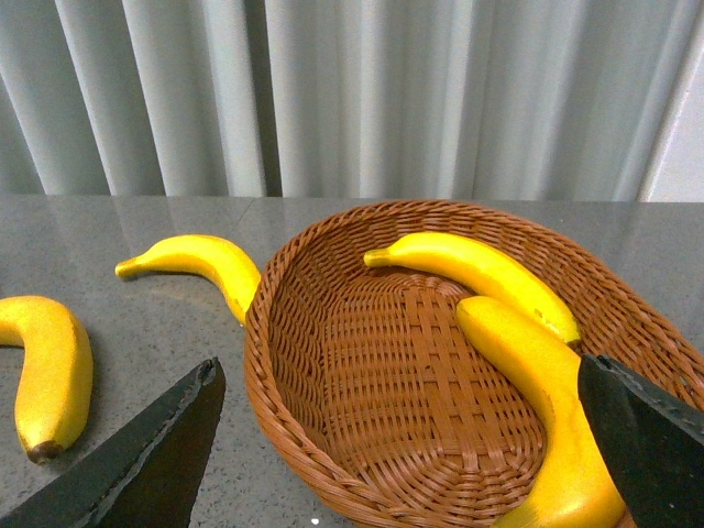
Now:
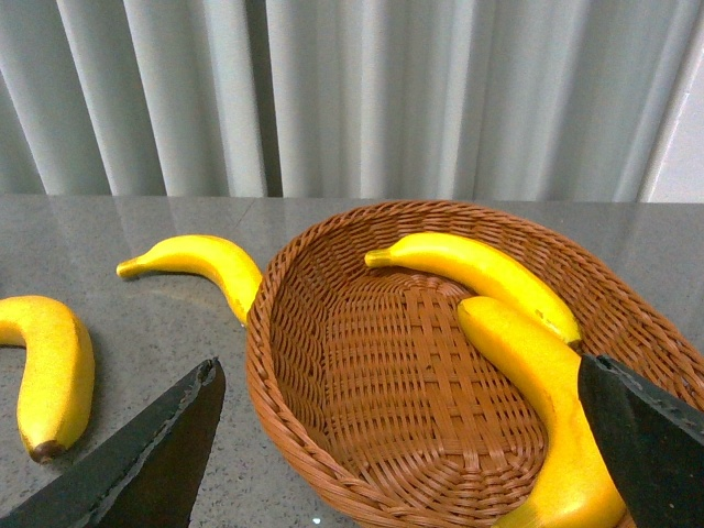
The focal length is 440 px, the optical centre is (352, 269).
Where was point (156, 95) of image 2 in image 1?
[155, 94]
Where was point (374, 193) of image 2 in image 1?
[373, 192]
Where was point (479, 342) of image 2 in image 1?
[478, 342]
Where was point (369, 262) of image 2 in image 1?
[367, 262]
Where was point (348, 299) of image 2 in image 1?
[347, 299]
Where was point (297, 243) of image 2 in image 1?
[296, 243]
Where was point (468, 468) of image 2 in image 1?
[466, 468]
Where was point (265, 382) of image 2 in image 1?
[263, 382]
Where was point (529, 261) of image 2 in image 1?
[528, 260]
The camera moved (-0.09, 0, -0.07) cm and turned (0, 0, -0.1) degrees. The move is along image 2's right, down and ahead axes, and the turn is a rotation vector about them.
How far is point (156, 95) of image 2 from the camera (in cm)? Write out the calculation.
In image 1: (155, 94)
Lens distortion: small
With the camera's turn undone = (155, 94) rotated by (0, 0, 0.1) degrees = (155, 94)
Parallax in x = 155 - 156 = -1 px, too small to triangulate
Depth by eye ≈ 58.1 cm
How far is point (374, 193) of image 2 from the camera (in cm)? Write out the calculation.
In image 1: (373, 192)
Lens distortion: small
With the camera's turn undone = (373, 192) rotated by (0, 0, 0.1) degrees = (373, 192)
Parallax in x = 373 - 374 = -1 px, too small to triangulate
Depth by eye ≈ 65.3 cm
